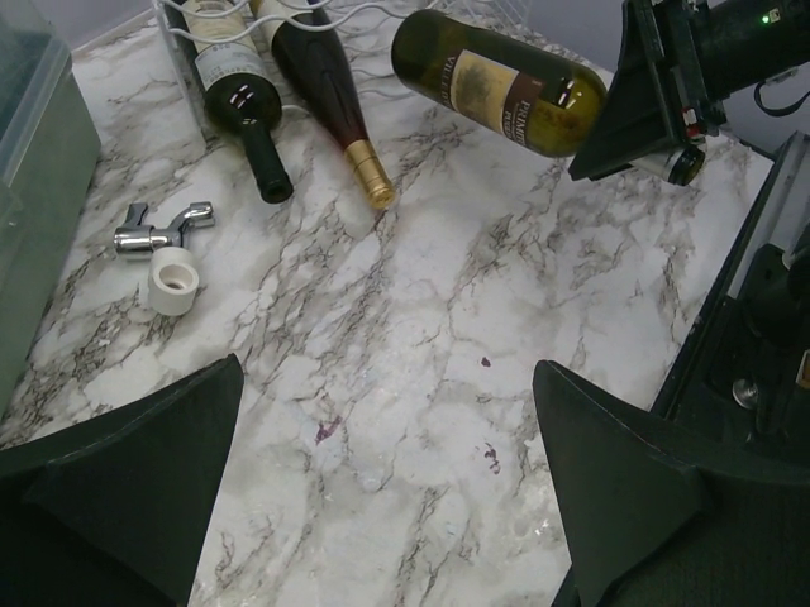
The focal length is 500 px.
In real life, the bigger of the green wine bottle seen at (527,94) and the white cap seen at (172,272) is the green wine bottle.
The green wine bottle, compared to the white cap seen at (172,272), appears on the right side in the image.
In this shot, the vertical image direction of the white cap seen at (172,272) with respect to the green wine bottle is down.
